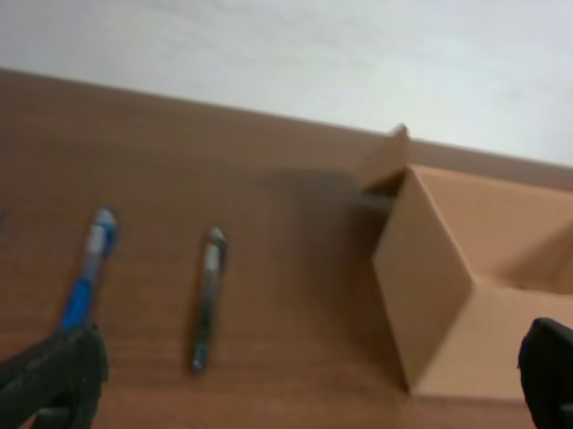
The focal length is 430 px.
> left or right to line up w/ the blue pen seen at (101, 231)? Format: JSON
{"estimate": "left"}
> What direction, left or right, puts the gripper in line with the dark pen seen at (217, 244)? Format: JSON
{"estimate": "left"}
